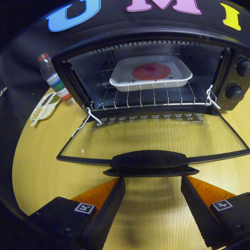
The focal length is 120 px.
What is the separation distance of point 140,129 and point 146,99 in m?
0.070

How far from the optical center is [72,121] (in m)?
0.318

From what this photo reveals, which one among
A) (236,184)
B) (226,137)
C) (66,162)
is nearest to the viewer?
(236,184)

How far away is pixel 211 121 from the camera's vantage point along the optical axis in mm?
204

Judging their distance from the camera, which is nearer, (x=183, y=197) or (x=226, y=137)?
(x=183, y=197)

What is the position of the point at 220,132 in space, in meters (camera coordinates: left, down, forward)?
(-0.189, 0.016, 0.182)

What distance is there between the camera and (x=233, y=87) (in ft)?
0.426

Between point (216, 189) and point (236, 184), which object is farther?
point (236, 184)

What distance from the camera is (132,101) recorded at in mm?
218

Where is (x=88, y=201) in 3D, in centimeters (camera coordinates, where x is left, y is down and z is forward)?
(4.0, 8.0, 8.4)

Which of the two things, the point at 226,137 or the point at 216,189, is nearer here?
the point at 216,189

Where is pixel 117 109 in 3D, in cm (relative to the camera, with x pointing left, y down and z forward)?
(1.5, -3.5, 23.7)

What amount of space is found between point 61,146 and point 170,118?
273 mm

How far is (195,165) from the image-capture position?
162 mm

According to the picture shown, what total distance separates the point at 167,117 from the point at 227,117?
0.146 meters

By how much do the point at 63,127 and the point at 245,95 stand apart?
0.581 m

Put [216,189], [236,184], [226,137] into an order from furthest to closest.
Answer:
1. [226,137]
2. [236,184]
3. [216,189]

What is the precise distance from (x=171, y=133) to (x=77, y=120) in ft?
0.808

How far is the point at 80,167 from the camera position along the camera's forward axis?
0.217 metres

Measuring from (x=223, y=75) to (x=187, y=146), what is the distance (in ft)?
0.525

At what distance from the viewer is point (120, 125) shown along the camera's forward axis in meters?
0.258

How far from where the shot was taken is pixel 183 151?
0.600 feet

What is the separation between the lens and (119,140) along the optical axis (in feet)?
0.769
